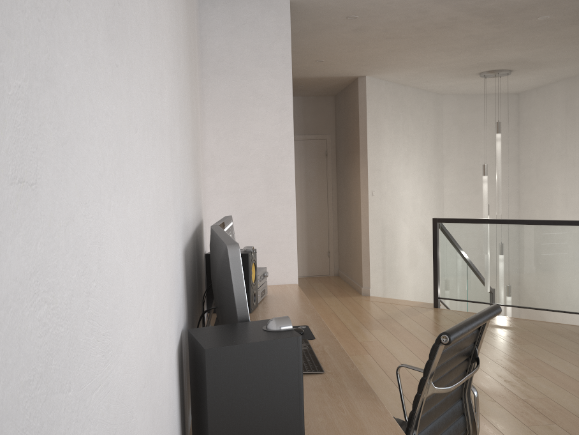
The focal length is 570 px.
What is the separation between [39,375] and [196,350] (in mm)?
1032

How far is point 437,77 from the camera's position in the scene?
23.4 ft

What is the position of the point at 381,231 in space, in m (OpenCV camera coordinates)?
(1.18, 0.18, 7.23)

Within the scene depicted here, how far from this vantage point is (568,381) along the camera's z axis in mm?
3960

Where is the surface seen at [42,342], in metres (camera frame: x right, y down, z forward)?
(-0.17, 0.08, 0.38)

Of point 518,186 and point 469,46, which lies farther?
point 518,186

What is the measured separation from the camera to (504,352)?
4631 millimetres

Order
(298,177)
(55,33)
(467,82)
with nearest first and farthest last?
1. (55,33)
2. (467,82)
3. (298,177)

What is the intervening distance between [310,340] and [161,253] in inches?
60.1

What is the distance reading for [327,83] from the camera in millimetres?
7313

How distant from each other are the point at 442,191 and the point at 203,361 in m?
7.82

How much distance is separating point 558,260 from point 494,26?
2327 millimetres

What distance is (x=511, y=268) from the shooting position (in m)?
5.77

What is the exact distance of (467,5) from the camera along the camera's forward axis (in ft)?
13.6

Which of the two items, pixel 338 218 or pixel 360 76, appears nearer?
pixel 360 76

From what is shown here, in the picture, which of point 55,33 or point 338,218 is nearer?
point 55,33

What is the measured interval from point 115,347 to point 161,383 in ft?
1.40

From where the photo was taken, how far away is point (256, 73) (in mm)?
3770

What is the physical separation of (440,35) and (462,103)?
3888 mm

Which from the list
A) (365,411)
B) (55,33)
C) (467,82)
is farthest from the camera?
(467,82)

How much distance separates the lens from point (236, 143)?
3.78m

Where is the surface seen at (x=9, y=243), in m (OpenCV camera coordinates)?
(-0.16, 0.02, 0.33)

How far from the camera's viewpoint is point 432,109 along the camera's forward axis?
8.34 metres
